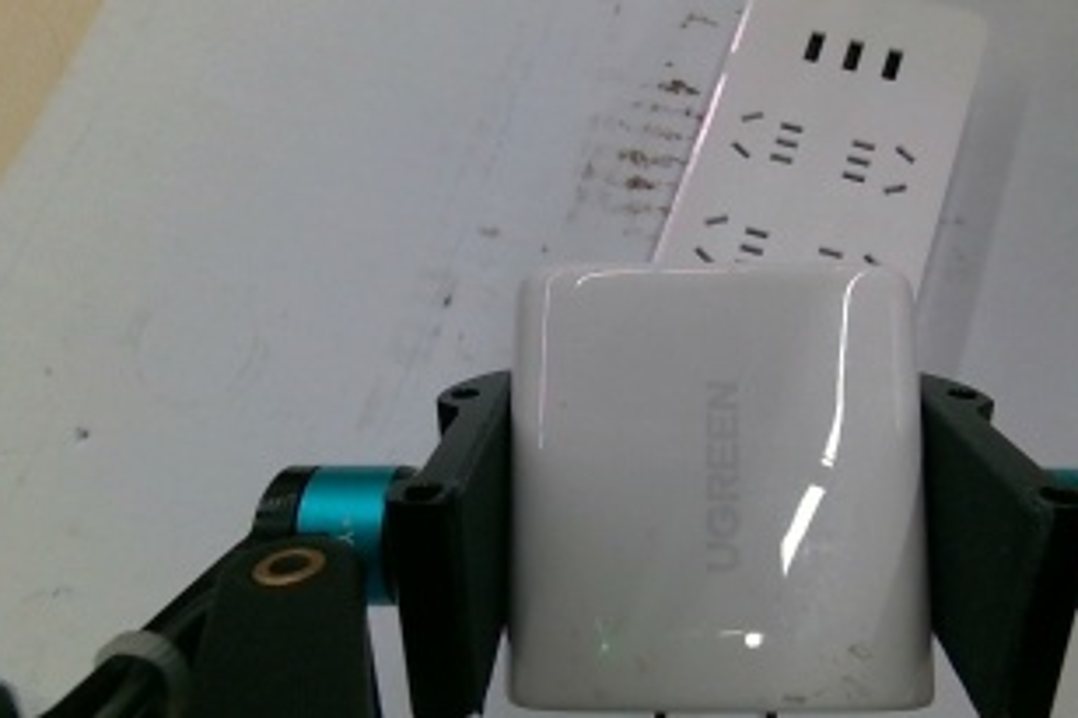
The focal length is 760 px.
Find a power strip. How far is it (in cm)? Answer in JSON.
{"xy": [824, 155], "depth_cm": 25.9}
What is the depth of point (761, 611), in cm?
9.0
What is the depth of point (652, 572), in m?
0.092
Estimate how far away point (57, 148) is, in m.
0.322
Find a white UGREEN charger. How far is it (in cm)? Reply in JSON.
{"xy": [722, 516], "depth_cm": 9.3}
